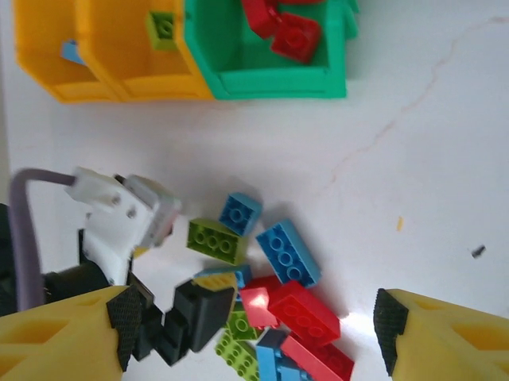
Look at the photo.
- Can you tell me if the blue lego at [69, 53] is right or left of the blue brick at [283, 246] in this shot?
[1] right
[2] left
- 2
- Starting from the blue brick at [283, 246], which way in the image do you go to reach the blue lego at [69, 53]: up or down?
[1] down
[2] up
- 2
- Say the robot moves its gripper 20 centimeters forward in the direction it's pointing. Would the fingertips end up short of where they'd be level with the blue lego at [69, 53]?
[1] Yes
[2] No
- 1
